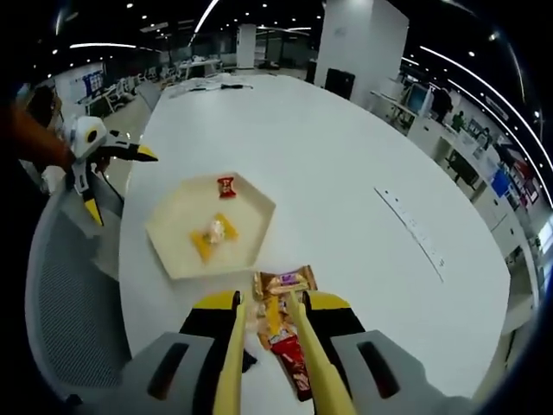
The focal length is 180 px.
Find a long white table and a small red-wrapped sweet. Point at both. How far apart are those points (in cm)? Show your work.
Long white table: pixel (346, 173), depth ≈ 43.4 cm
Small red-wrapped sweet: pixel (226, 184), depth ≈ 33.6 cm
Offset in the image plane ≈ 27.8 cm
Depth offset = 43.4 - 33.6 = 9.8 cm
Total distance = √(offset in the image plane² + depth offset²) = √(27.8² + 9.8²) = 29.5 cm
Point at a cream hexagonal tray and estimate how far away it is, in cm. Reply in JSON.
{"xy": [173, 251], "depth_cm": 25.9}
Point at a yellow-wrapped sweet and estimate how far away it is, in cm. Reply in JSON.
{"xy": [212, 239], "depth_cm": 26.1}
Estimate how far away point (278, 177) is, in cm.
39.7
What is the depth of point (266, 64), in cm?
465.8
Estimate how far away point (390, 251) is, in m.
0.294
